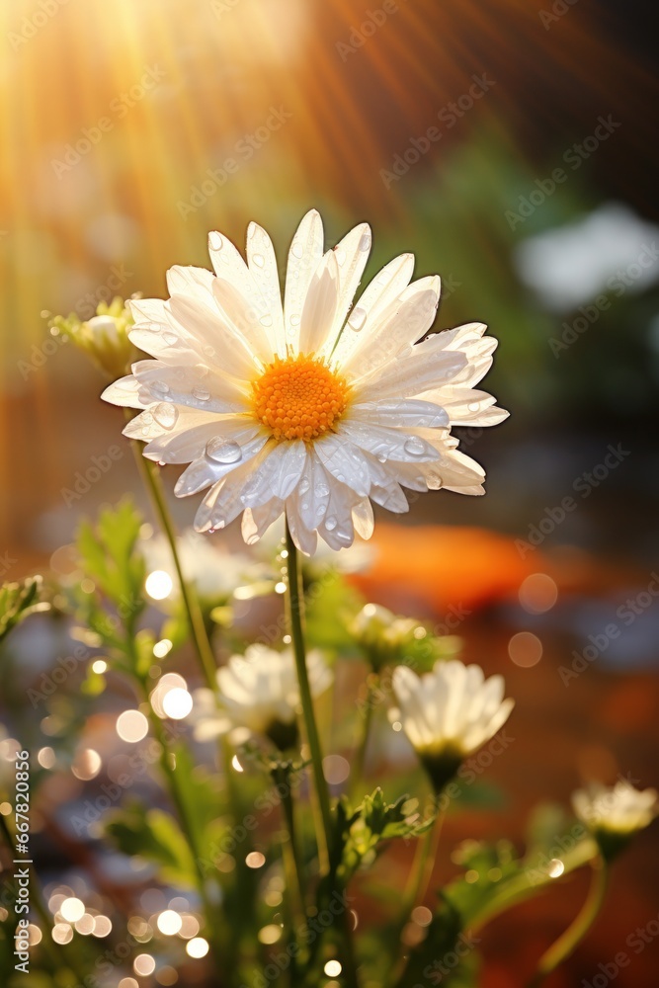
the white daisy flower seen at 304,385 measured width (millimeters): 48
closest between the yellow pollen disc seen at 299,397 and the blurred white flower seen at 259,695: yellow pollen disc
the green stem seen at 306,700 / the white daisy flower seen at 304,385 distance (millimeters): 42
